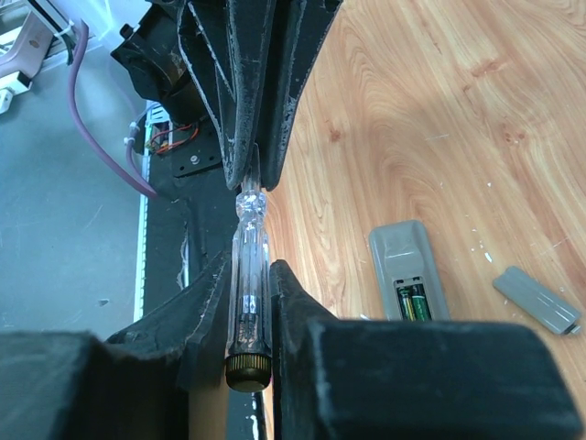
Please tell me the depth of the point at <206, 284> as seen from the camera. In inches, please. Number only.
4.3
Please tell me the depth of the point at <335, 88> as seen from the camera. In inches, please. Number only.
18.5
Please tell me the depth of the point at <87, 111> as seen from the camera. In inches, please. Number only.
23.7
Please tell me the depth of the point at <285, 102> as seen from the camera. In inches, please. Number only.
6.0
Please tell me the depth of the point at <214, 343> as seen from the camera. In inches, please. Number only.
3.3
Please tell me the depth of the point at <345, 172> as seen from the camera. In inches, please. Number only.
16.3
